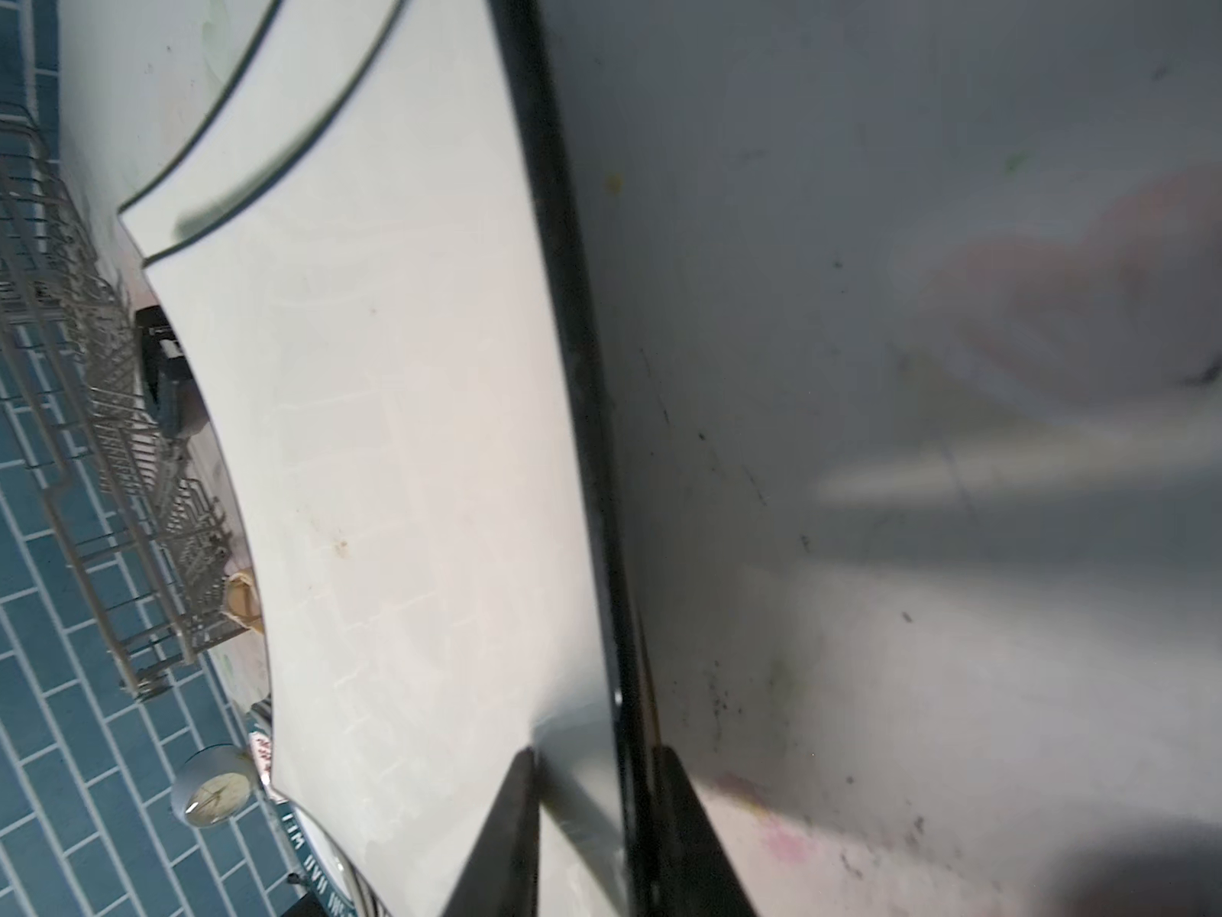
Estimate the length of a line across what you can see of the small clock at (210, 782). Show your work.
True span ≈ 9.0 cm
Opposite edges: (192, 757), (233, 814)
Span in the image = √((233 − 192)² + (814 − 757)²) = 70 px
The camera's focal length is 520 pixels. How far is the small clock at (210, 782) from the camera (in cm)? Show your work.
Distance = focal length × true span ÷ span in the image = 520 × 9.0 ÷ 70 = 66.9 cm
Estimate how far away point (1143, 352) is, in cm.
7.2
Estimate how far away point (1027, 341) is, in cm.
7.9
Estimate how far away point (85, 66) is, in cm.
33.2
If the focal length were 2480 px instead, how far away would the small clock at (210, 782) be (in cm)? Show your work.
Distance = focal length × true span ÷ span in the image = 2480 × 9.0 ÷ 70 = 318.9 cm
